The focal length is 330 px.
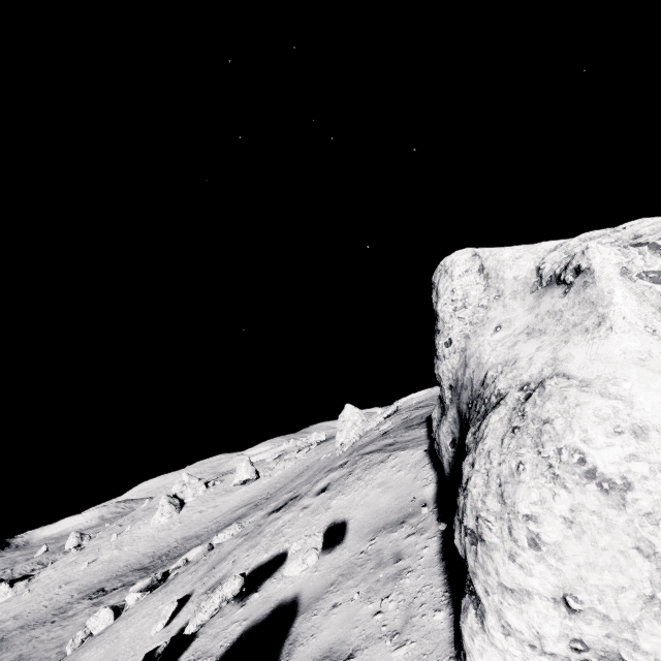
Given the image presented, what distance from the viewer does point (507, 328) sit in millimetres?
2178

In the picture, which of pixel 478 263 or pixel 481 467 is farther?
pixel 478 263

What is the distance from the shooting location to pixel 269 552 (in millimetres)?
5789

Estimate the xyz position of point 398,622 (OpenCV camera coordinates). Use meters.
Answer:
(0.56, 2.42, 2.74)

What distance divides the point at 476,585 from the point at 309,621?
296 cm

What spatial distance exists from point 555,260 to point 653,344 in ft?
3.13

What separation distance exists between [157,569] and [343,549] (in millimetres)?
24583

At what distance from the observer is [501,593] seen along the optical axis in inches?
50.6

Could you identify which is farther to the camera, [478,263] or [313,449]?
[313,449]

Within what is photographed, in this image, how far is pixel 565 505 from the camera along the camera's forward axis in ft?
3.79

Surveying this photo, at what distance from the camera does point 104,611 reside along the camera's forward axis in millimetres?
7672

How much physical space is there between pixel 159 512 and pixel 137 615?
33581 mm

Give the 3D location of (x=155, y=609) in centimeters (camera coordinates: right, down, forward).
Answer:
(-360, 575, 680)

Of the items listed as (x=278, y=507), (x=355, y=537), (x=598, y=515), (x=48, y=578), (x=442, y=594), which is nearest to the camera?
(x=598, y=515)

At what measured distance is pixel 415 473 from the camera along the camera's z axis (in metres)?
5.23

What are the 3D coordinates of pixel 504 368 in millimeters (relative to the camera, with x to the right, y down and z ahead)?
(984, 213, 1869)

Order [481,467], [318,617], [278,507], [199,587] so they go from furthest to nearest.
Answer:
1. [278,507]
2. [199,587]
3. [318,617]
4. [481,467]

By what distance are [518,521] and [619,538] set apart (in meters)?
0.29

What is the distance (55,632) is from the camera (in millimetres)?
18141

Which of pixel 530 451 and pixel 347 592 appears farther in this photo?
pixel 347 592

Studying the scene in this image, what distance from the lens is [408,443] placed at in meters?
7.14

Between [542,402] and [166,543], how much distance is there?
37.2 meters

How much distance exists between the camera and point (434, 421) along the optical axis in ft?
10.6
